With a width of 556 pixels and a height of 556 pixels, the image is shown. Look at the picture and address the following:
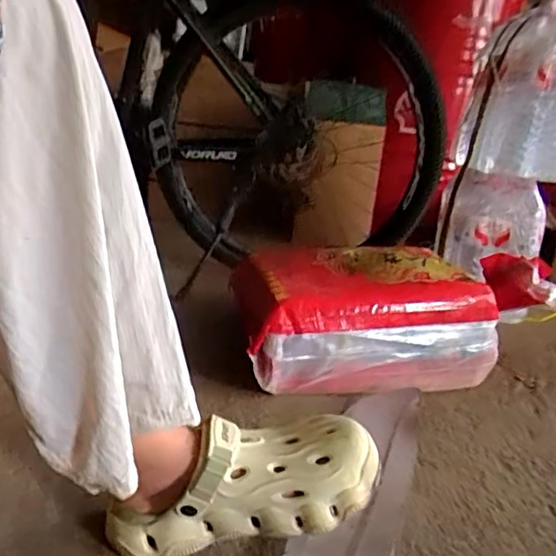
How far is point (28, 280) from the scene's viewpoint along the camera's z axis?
330mm

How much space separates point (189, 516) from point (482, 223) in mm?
976

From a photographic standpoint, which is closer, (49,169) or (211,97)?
(49,169)

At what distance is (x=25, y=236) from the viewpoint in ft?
1.046

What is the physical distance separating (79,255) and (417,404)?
63.7cm

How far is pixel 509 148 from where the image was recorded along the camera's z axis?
114.7 cm

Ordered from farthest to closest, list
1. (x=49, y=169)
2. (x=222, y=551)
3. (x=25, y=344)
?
1. (x=222, y=551)
2. (x=25, y=344)
3. (x=49, y=169)

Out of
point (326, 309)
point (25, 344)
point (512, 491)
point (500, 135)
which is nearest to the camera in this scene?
point (25, 344)

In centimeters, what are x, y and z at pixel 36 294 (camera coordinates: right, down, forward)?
(-14.6, 1.0, 33.6)

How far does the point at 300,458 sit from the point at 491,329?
1.821 feet

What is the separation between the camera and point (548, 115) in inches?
43.34

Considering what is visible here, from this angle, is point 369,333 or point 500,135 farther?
point 500,135

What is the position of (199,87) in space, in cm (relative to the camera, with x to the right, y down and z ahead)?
(-16.5, -39.7, 120.3)

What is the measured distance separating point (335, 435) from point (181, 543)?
0.582 feet

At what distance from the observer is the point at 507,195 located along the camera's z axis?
122.1cm

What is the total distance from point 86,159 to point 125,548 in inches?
14.93

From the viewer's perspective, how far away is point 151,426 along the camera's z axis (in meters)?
0.395

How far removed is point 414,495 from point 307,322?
278 mm

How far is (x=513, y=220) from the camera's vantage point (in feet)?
4.096

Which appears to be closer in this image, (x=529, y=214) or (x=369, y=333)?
(x=369, y=333)

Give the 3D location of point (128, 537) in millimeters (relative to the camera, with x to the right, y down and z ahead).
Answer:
(-141, 244, 511)

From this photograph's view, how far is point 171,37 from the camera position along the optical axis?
1.188 meters

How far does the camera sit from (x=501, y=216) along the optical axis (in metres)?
1.245
